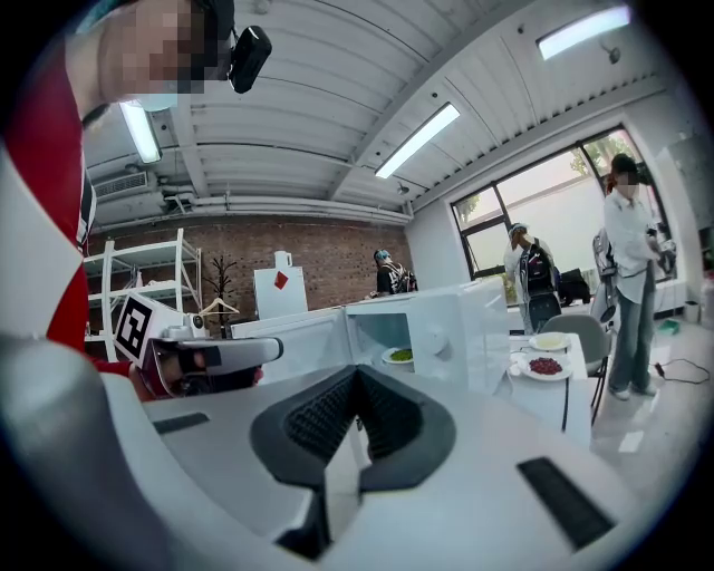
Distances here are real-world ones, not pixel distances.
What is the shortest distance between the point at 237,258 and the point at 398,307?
2.464 metres

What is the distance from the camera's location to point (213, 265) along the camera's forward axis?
1866 millimetres

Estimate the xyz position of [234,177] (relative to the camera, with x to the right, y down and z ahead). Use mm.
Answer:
(-1606, -1370, 1697)

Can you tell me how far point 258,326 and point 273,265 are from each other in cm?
212.3

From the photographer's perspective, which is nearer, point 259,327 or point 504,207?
point 259,327

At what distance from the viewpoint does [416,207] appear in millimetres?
3273

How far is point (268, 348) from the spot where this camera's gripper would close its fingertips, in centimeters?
9.3

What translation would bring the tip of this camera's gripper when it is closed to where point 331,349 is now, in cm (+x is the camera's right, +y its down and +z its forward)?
(-7.7, 15.9, 40.6)

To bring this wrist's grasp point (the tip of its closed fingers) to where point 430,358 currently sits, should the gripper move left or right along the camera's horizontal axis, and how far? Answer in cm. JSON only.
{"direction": "right", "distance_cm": 12.8}

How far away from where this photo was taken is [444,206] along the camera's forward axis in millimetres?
2877

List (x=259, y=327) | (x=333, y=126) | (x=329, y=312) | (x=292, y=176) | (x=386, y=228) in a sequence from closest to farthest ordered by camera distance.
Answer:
(x=259, y=327), (x=329, y=312), (x=333, y=126), (x=292, y=176), (x=386, y=228)

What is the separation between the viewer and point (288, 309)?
1.676 meters

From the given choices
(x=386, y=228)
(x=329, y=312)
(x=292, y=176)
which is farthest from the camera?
(x=386, y=228)

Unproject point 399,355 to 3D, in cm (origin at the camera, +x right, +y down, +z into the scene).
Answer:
(13.1, 22.8, 50.0)

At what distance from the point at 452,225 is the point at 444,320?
10.693 feet

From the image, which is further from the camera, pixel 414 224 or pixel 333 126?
pixel 414 224

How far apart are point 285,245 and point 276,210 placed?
53.6 centimetres

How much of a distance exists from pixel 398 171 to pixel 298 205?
5.382 feet

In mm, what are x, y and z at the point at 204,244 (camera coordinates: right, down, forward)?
(-2119, -528, 1828)

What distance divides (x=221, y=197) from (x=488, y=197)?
4.063 metres

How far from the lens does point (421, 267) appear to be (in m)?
3.539

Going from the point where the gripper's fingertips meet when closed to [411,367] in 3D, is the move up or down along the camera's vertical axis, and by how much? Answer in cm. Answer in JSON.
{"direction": "down", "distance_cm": 18.2}

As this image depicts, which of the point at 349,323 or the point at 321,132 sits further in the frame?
the point at 321,132

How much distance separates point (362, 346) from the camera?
571mm

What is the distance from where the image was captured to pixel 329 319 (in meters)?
0.523

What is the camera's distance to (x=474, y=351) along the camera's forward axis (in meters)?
0.213

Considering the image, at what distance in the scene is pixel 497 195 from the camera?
7.205 ft
